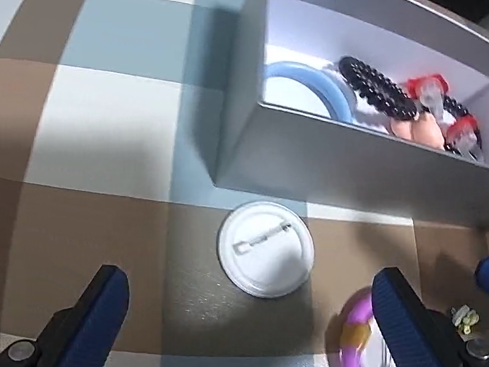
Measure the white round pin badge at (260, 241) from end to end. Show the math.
True size ≈ 4.3 cm
Edges: (243, 205), (287, 294)
Apparent size = √((287 − 243)² + (294 − 205)²) = 99 px
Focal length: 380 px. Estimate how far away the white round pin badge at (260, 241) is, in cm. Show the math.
Depth = focal length × true size ÷ apparent size = 380 × 4.3 ÷ 99 = 16.5 cm
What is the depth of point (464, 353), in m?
0.068
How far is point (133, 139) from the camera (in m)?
0.163
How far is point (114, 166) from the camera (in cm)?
15.5
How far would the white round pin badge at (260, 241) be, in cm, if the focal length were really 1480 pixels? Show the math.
Depth = focal length × true size ÷ apparent size = 1480 × 4.3 ÷ 99 = 64.3 cm
